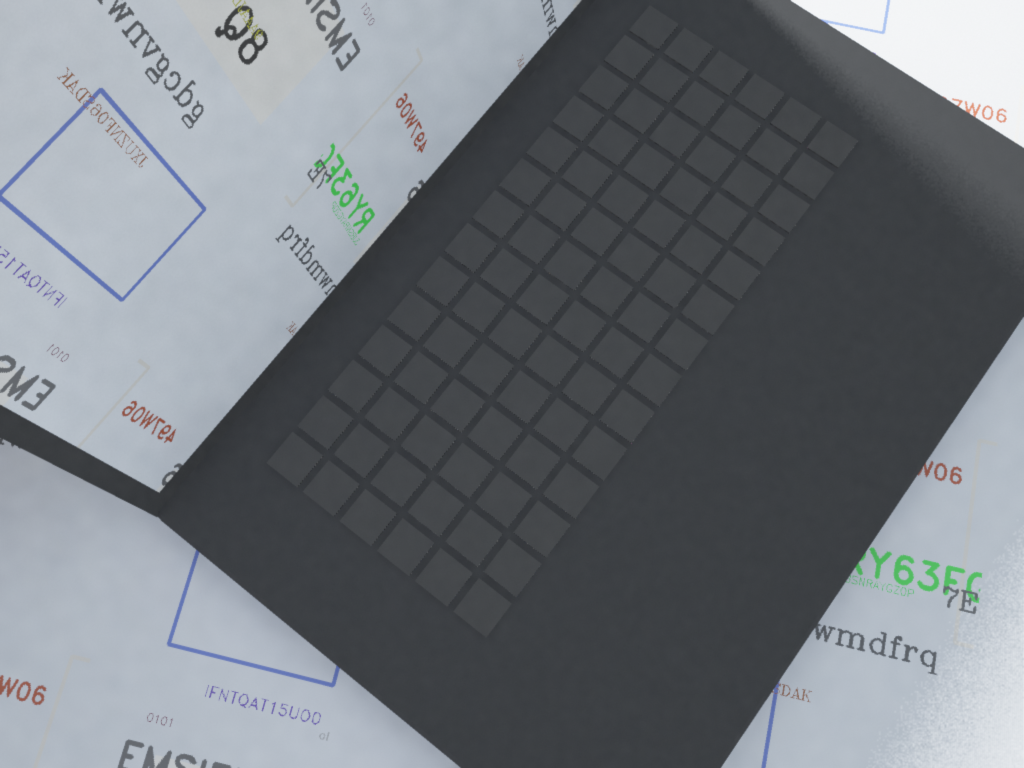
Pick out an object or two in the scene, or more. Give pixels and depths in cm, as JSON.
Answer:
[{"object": "laptop", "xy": [502, 331], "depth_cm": 41.0}]

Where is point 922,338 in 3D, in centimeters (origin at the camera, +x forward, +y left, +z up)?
(41.0, -16.9, 1.9)

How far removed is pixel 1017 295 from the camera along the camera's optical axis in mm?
415

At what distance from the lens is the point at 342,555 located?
0.39 m

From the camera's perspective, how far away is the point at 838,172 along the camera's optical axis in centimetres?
42.9

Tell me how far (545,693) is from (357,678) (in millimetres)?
71

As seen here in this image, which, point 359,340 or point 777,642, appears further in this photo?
point 359,340

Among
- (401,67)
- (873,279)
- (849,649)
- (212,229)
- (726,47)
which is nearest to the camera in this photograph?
(212,229)

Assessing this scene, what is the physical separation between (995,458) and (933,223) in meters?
0.10

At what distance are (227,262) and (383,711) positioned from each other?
0.18 m

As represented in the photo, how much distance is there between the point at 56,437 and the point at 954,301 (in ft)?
1.15

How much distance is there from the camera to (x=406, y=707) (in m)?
0.38

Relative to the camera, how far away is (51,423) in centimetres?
32.2

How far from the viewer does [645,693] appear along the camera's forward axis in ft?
1.23

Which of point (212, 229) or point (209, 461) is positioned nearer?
point (212, 229)

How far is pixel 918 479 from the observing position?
408 millimetres

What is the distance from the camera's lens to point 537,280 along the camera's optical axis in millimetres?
416

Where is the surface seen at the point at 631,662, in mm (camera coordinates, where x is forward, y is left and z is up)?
(378, -45, -106)
